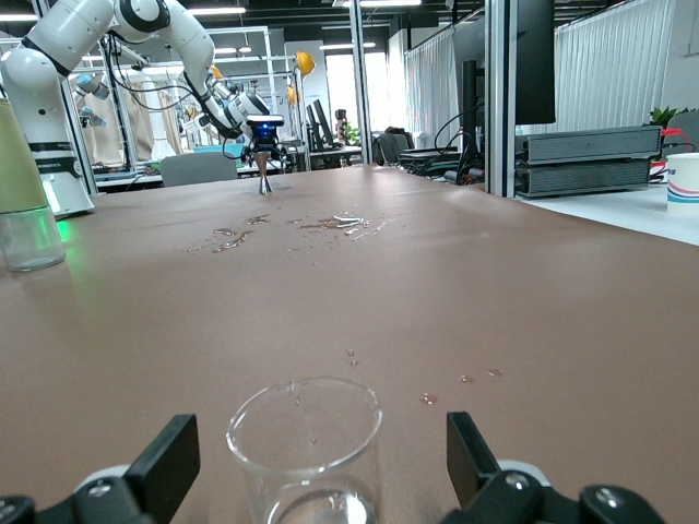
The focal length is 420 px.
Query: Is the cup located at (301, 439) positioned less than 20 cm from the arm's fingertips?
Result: yep
